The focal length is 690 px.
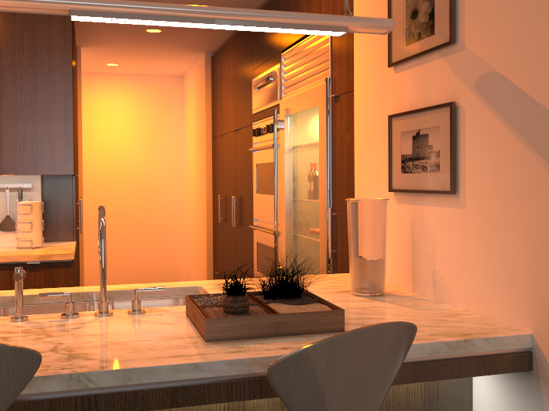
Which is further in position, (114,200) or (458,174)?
(114,200)

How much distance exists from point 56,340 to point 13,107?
281 centimetres

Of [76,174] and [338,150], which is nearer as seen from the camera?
[338,150]

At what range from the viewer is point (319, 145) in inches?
141

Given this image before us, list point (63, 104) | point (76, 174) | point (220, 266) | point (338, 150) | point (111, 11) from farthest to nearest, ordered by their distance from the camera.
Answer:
1. point (220, 266)
2. point (76, 174)
3. point (63, 104)
4. point (338, 150)
5. point (111, 11)

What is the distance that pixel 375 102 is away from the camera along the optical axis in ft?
9.30

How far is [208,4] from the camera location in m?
4.91

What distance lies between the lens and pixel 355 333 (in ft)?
4.34

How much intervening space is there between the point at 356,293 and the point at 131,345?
0.95 metres

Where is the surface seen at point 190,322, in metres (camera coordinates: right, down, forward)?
(-0.25, 0.35, 2.05)

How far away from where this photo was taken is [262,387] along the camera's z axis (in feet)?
5.40

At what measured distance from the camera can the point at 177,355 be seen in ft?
5.48

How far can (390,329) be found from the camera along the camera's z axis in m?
1.40

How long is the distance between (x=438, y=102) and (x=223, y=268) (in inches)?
168

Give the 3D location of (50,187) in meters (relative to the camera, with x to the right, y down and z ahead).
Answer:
(-1.53, -0.12, 4.76)

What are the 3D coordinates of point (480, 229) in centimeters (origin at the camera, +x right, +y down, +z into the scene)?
(63, 7, 208)

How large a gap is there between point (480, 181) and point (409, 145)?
1.55ft

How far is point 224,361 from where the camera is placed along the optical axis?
5.32 ft

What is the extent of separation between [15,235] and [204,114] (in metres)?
2.75

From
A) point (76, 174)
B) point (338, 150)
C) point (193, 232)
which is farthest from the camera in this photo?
point (193, 232)

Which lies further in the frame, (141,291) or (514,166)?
(141,291)

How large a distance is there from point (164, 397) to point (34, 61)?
3265 mm

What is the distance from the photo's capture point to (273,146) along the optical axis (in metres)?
4.28
